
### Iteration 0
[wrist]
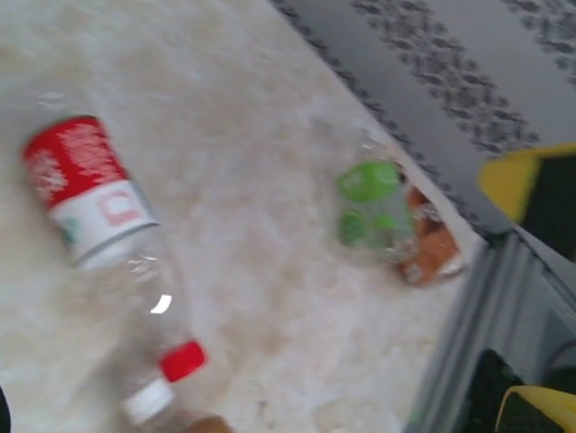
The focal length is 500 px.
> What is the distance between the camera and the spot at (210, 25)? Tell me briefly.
Roughly 53.8cm.
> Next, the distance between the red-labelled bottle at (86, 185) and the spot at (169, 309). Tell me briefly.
Best guess: 10.3cm.
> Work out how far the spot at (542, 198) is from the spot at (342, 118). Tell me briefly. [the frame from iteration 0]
They're about 36.6cm apart.
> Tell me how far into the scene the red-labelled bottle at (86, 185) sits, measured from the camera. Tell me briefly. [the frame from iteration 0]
The camera is 31.5cm from the red-labelled bottle at (86, 185).

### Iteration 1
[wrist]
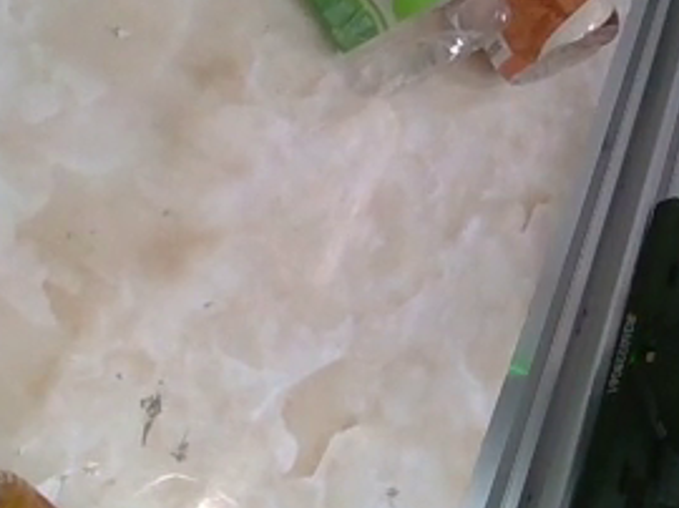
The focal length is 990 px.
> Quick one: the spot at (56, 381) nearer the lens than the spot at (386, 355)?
Yes
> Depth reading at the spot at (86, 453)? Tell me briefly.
Approximately 30.6cm.
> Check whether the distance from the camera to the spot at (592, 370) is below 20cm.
No
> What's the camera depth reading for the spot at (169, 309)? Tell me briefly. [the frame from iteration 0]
Approximately 34.5cm.
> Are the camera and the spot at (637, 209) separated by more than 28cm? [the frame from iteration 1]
Yes

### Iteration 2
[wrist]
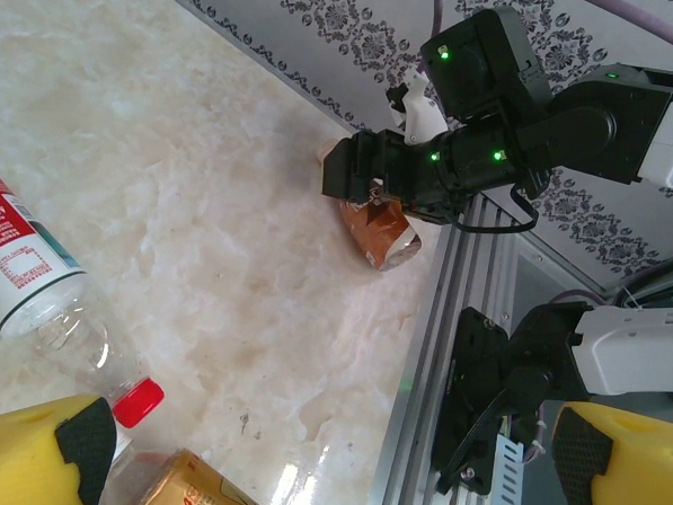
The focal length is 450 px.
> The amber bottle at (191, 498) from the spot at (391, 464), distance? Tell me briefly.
Estimated: 20.7cm.
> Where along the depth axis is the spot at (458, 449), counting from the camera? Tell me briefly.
42.5cm, roughly.
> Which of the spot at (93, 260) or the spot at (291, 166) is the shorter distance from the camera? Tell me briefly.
The spot at (93, 260) is nearer the lens.
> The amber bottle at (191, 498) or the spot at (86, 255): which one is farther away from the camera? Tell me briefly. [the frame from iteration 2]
the spot at (86, 255)
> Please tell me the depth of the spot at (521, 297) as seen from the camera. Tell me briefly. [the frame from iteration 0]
The spot at (521, 297) sits about 66.2cm away.
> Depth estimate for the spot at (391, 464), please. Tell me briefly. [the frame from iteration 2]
It's about 40.4cm away.
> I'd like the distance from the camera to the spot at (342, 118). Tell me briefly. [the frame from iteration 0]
Somewhere near 60.2cm.
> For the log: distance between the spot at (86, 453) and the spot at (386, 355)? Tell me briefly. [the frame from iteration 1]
Roughly 12.2cm.
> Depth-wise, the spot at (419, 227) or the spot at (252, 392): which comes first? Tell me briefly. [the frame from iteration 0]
That's the spot at (252, 392).
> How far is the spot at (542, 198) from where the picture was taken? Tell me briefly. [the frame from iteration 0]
Maybe 25.8cm.
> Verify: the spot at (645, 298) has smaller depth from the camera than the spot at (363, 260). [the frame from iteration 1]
No
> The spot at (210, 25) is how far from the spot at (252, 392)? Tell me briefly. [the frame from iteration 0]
Roughly 38.2cm.
